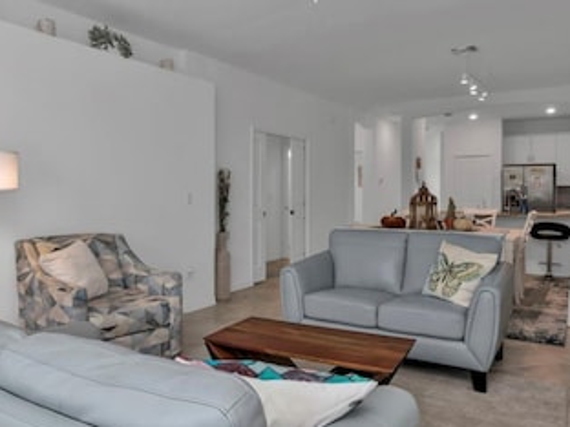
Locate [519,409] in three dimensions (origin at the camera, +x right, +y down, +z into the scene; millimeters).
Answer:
(1312, 1100, 3093)

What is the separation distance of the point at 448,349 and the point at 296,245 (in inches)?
184

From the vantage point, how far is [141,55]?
5189mm

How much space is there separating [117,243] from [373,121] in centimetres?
659

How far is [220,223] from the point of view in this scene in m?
6.05

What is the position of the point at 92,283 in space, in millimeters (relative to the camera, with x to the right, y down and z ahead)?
(-1329, 480, 3616)

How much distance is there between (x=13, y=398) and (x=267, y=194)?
6274 millimetres

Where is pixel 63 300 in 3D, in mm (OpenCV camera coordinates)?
(-1402, 543, 3309)

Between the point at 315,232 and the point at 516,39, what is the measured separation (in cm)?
392

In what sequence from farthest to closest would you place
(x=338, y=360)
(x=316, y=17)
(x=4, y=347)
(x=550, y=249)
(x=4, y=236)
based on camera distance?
(x=550, y=249), (x=316, y=17), (x=4, y=236), (x=338, y=360), (x=4, y=347)

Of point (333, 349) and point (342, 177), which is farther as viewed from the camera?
point (342, 177)

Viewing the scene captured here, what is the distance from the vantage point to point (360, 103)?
8.87 meters

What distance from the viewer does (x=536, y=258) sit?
8.04 metres

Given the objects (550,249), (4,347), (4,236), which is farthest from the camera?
(550,249)

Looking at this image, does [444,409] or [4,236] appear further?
[4,236]

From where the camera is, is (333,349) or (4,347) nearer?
(4,347)

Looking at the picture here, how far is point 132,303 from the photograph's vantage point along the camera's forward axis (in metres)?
3.57

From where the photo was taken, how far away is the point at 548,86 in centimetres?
750

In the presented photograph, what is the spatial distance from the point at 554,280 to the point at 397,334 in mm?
4875

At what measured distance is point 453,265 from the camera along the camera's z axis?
3.71 metres

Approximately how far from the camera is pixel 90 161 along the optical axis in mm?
4314

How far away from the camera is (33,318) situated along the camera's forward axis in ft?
11.5

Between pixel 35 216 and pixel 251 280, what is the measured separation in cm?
322
